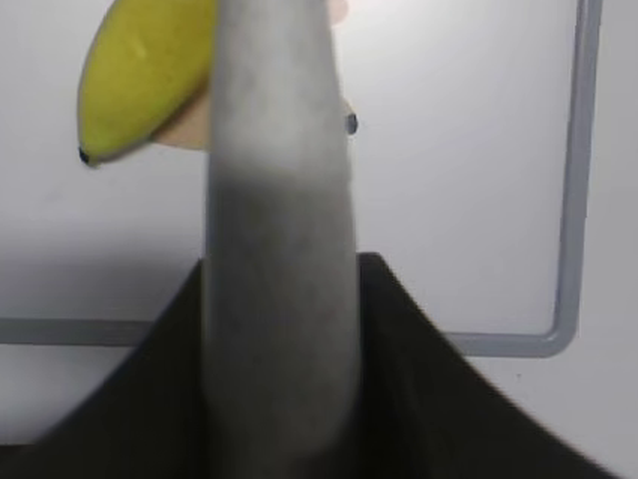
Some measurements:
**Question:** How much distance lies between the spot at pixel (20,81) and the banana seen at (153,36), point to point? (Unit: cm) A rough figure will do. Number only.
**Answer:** 5

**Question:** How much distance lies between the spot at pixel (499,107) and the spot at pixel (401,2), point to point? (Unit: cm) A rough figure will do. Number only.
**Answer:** 5

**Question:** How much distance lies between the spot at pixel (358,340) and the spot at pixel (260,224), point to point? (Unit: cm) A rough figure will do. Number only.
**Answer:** 2

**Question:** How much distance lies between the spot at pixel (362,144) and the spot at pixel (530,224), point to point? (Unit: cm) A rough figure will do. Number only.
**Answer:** 6

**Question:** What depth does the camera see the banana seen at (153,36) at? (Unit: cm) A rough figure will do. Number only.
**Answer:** 19

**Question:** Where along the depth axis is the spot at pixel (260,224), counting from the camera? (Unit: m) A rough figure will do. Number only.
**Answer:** 0.08

